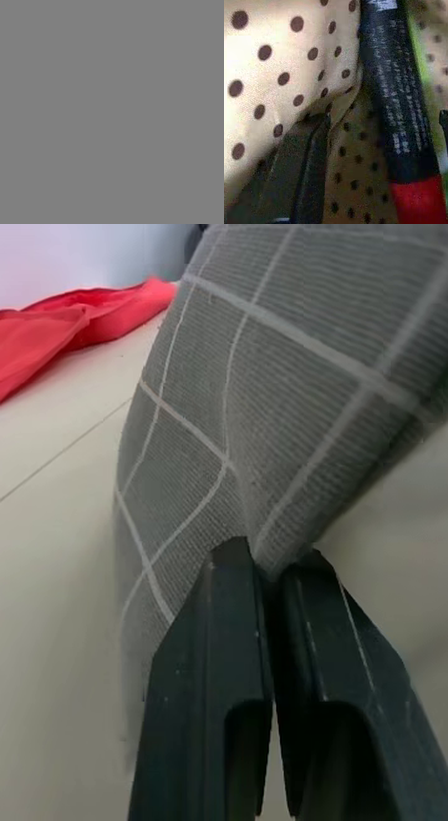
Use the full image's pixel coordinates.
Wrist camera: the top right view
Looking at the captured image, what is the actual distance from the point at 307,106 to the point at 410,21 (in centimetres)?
6.0

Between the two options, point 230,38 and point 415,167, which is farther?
point 415,167

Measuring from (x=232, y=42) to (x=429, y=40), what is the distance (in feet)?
0.27

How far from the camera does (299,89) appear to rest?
8.8cm

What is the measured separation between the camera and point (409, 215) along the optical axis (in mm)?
113

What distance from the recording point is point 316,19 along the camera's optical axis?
0.276 ft

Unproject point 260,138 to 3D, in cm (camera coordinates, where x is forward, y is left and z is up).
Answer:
(8.0, 1.9, -0.7)

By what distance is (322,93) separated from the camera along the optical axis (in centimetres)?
10.3

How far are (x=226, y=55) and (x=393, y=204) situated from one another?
9.5 centimetres

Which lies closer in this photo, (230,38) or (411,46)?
(230,38)

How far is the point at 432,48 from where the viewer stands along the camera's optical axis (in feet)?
0.40

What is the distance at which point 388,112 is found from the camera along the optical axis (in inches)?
4.36

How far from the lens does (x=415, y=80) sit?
10.9 cm

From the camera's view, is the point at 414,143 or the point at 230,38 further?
the point at 414,143

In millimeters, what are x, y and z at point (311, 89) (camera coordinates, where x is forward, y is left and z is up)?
(93, 7, 7)

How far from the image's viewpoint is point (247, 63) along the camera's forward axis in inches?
2.91

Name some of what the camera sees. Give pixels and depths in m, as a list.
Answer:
- dark red-ended marker (391,104): 0.110 m

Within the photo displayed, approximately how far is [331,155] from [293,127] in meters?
0.03
